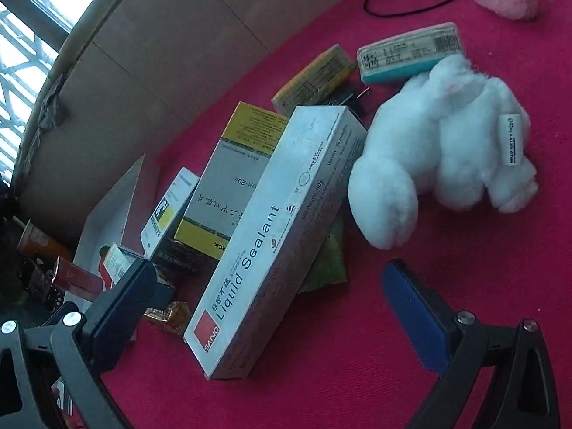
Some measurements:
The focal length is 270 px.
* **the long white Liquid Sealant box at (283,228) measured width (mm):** 49
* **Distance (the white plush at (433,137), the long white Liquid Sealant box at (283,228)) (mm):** 84
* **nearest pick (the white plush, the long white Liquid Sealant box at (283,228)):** white plush
